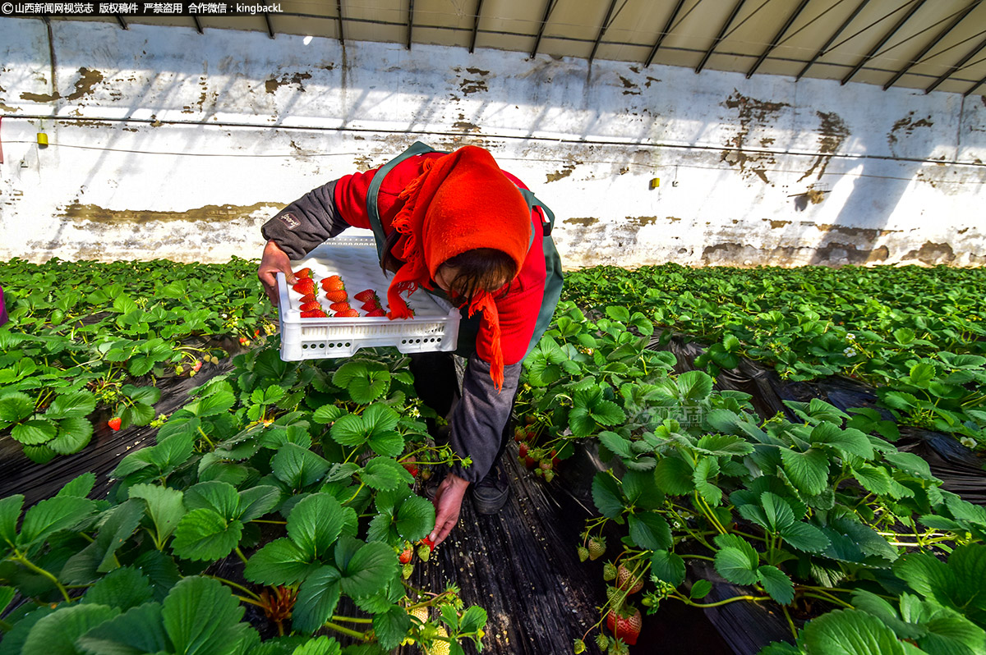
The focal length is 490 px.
The point at (305, 467) lies at roughly 756 millimetres from the camera.
The white plastic crate @ (361, 327) sits 1022 millimetres from the camera.
The depth of the gray sleeve @ (481, 417) is 1019 millimetres.
The gray sleeve @ (481, 417) lies at a distance from the white plastic crate @ (361, 327) of about 311 millimetres.
By my estimate, the point at (52, 350) is 1377 millimetres from the camera.
The point at (519, 551) is at a depth of 995 millimetres.
The distance between the camera and the point at (636, 496) comes out to 859 millimetres.
